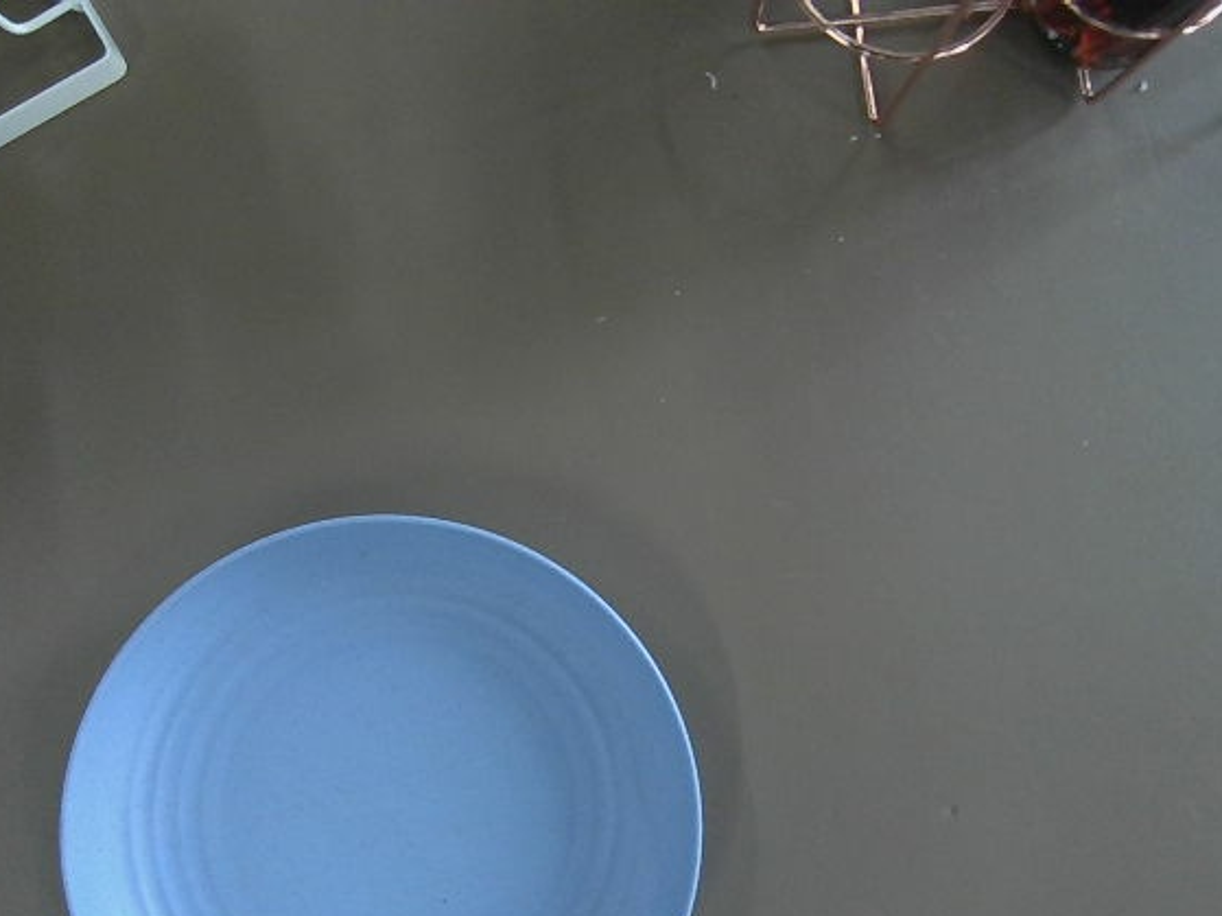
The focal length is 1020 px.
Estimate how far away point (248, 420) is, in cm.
38.8
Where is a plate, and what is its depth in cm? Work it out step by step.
Location: (381, 792)
Edges: (66, 782), (696, 782)
Size in pixels = 696 - 66 = 630 px
Actual size ≈ 22.3 cm
Depth = focal length · actual size / size in pixels = 1020 · 22.3 / 630 = 36.1 cm
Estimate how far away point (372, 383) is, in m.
0.391
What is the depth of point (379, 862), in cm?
38.6
